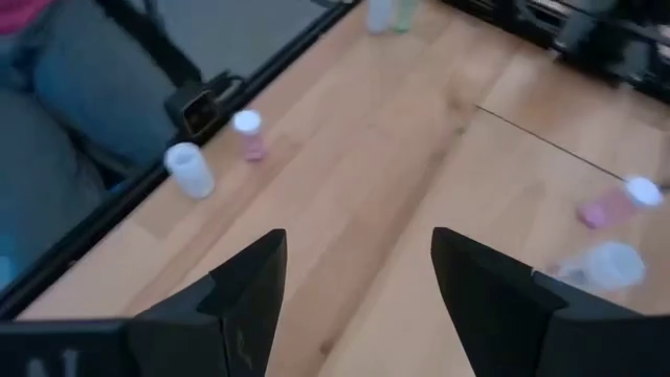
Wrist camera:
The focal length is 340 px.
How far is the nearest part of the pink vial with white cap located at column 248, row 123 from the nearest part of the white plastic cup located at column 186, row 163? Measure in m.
0.040
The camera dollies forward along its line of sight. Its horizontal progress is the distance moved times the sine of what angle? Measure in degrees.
28
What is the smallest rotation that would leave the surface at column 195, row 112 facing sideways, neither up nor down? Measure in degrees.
8
